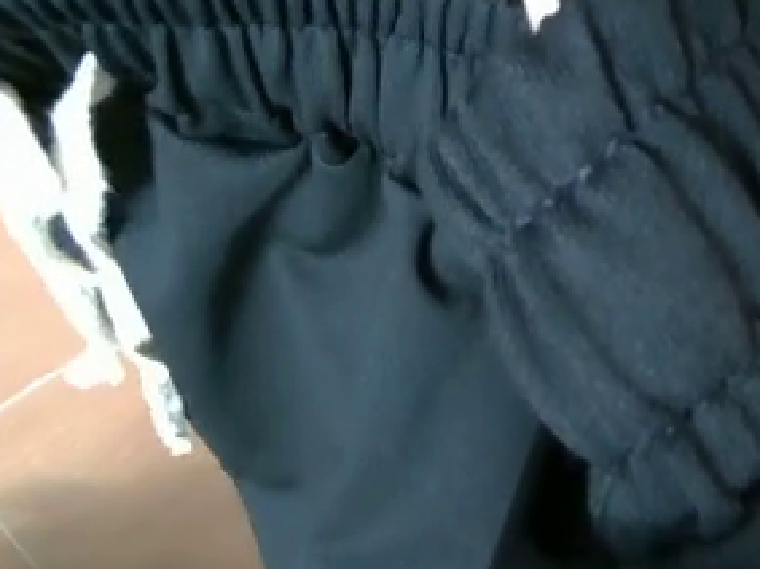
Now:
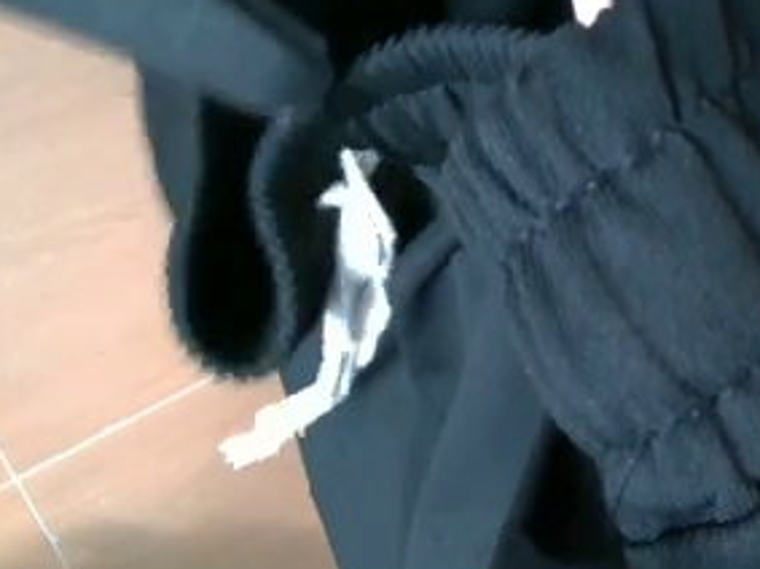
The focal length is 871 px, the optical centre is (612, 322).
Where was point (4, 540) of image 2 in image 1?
out of view
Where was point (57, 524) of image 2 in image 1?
out of view
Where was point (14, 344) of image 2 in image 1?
out of view
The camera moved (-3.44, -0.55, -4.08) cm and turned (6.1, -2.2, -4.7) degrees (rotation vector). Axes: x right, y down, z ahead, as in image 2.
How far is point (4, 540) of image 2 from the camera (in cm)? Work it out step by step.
Same point in image 1: out of view, so can't triangulate
Estimated depth ≈ 108.4 cm
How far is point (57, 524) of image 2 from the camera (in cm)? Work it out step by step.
Same point in image 1: out of view, so can't triangulate
Estimated depth ≈ 111.0 cm
